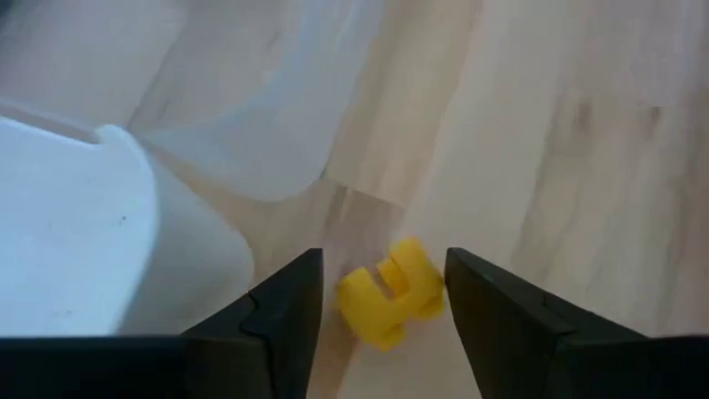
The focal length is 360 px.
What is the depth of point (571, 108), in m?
0.150
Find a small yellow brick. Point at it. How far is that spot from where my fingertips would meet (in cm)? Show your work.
Where the fingertips would meet: at (390, 265), depth ≈ 11.0 cm
Small yellow brick: at (387, 298), depth ≈ 12.5 cm
Ahead = object depth − fingertip depth = 12.5 − 11.0 = 1.5 cm
Right of the fingertips ≈ 0.1 cm
Down from the fingertips ≈ 1.4 cm
Total distance = √(ahead² + right² + down²) = √(1.5² + 0.1² + 1.4²) = 2.1 cm
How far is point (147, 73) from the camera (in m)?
0.165
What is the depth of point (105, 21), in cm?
17.4
